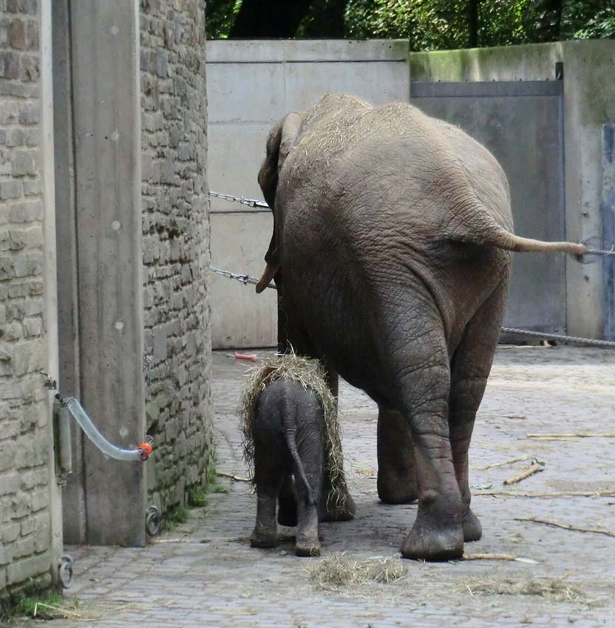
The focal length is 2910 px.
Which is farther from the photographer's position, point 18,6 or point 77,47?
point 77,47

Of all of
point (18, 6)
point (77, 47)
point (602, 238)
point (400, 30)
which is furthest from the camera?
point (400, 30)

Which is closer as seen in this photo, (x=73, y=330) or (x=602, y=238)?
(x=73, y=330)

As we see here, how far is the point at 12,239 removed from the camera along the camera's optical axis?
38.1ft

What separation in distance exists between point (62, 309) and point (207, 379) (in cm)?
377

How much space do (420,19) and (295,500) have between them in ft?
128

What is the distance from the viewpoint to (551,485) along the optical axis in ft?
57.8

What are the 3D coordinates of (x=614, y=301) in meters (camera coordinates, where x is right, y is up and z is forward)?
(3.29, 0.13, 31.23)

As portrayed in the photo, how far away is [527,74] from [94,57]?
756 inches

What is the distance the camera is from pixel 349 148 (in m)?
13.8

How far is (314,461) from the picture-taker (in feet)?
45.5

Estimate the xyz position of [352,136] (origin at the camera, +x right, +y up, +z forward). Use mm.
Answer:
(216, 857, 14039)

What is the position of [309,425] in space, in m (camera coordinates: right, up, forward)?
(0.01, -0.53, 13.87)

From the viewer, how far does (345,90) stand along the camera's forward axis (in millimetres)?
31281

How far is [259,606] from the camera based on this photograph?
12.0m

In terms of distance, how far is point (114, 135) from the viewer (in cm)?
1423

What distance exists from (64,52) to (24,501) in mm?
3105

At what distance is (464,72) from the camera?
112 feet

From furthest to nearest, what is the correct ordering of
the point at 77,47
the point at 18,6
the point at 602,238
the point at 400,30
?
1. the point at 400,30
2. the point at 602,238
3. the point at 77,47
4. the point at 18,6

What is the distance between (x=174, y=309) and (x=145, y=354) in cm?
127

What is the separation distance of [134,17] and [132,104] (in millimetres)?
424

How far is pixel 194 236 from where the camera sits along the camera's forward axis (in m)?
17.1

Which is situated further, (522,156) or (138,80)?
(522,156)
